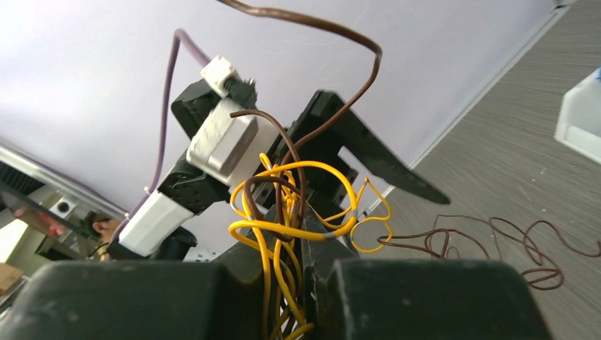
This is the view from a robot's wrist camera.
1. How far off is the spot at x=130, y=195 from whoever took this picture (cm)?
75.5
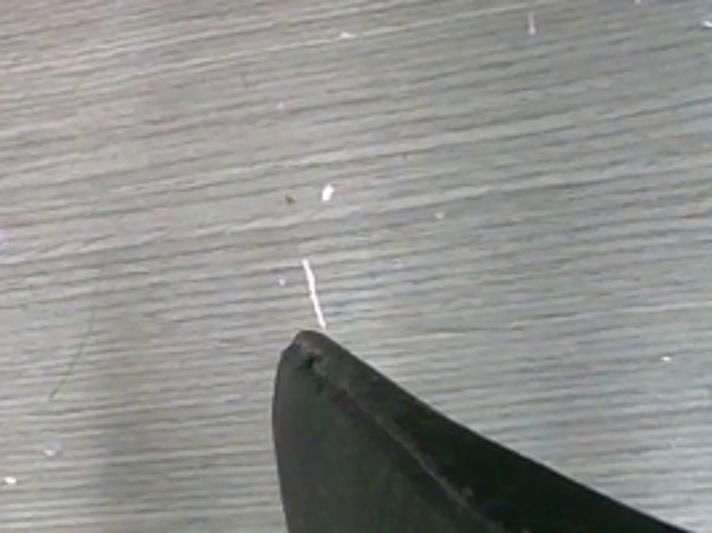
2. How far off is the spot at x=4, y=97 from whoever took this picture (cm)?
29.8
